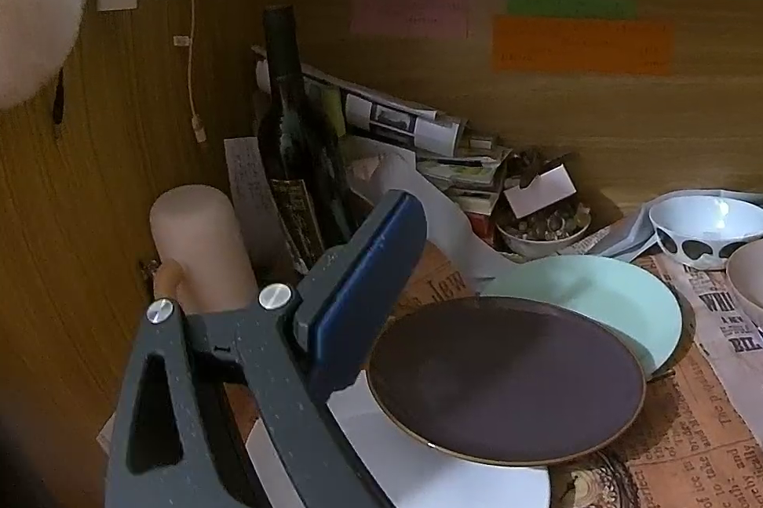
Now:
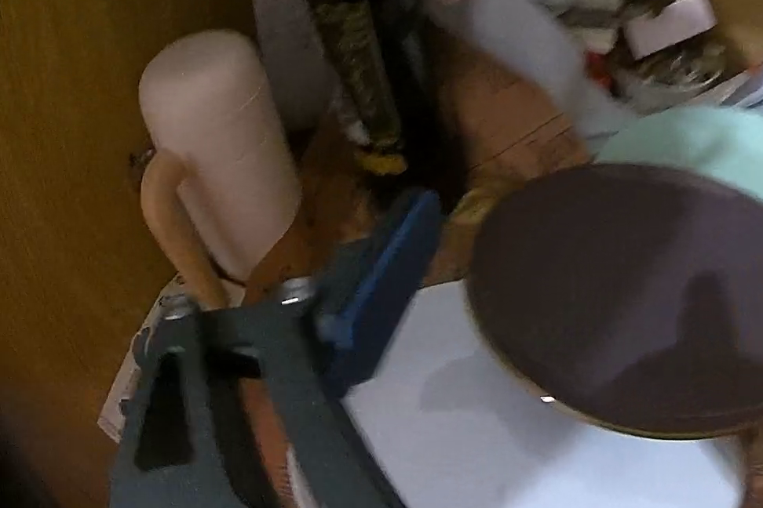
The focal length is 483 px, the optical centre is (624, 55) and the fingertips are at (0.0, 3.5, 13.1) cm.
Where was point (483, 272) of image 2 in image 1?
[383, 363]
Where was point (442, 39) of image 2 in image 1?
[358, 204]
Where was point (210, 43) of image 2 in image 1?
[199, 193]
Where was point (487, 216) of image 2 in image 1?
[388, 325]
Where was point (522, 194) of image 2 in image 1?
[417, 313]
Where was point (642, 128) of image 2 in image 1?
[520, 272]
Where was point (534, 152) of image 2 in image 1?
[431, 288]
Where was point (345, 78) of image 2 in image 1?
[292, 230]
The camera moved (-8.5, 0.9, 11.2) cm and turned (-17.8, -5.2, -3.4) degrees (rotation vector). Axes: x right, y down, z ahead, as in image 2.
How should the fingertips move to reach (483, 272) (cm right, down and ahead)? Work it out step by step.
Match in image 1: (383, 363)
Lens distortion: too large to triangulate
Estimated depth ≈ 21.2 cm
Right of the camera ≈ -6.9 cm
Down from the camera ≈ 10.7 cm
From the fingertips = (right, down, depth) − fingertips = (-6.9, 10.7, 21.2) − (0.0, 3.5, 13.1) = (-6.9, 7.2, 8.1) cm
Between the fingers? no
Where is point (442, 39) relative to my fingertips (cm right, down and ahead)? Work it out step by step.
Match in image 1: (358, 204)
Lens distortion: too large to triangulate
Estimated depth ≈ 28.1 cm
Right of the camera ≈ -11.2 cm
Down from the camera ≈ -1.0 cm
From the fingertips = (right, down, depth) − fingertips = (-11.2, -1.0, 28.1) − (0.0, 3.5, 13.1) = (-11.2, -4.5, 15.0) cm
Between the fingers? no
